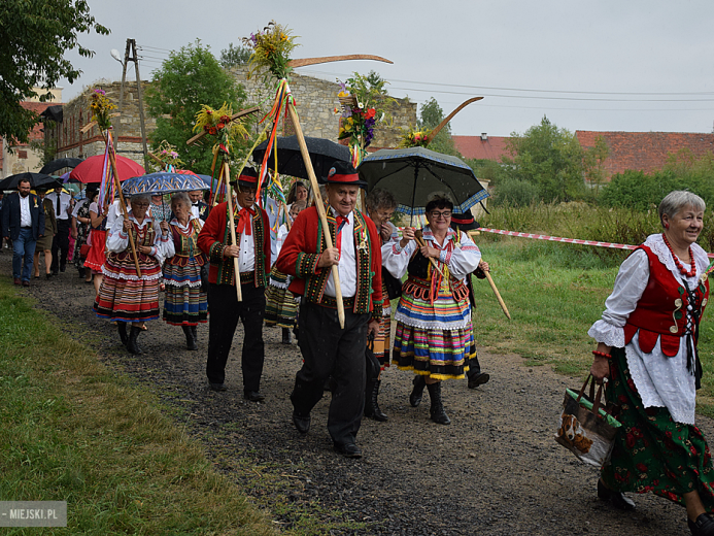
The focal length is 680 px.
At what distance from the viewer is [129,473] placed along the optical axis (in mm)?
3908

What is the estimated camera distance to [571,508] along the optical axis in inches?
161

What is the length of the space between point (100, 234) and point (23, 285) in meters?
2.37

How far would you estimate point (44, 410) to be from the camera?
4858 millimetres

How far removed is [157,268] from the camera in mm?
7884

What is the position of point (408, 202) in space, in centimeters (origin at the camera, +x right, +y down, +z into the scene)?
(48, -61, 642)

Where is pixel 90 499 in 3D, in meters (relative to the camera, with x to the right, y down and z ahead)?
(-1.38, 1.19, 3.50)

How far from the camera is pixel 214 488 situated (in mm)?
3852

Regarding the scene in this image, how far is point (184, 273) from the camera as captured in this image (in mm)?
8144

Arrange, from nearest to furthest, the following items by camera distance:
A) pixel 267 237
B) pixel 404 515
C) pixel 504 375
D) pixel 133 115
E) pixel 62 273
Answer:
pixel 404 515
pixel 267 237
pixel 504 375
pixel 62 273
pixel 133 115

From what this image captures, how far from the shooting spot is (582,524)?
3869 mm

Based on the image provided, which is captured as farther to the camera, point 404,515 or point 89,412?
point 89,412

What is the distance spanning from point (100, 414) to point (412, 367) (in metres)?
2.45

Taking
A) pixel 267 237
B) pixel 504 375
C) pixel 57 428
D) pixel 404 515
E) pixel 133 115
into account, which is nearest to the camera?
pixel 404 515

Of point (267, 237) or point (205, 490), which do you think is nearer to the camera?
point (205, 490)

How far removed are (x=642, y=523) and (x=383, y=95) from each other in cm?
541

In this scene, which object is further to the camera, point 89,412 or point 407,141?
point 407,141

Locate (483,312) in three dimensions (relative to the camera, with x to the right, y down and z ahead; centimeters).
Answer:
(205, 73, 1113)

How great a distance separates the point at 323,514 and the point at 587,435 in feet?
5.10

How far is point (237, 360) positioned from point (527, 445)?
11.9 ft

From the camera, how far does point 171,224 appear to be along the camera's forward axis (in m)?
8.24

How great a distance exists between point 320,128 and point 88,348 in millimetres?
27194

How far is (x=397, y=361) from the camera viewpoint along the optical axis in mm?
5731
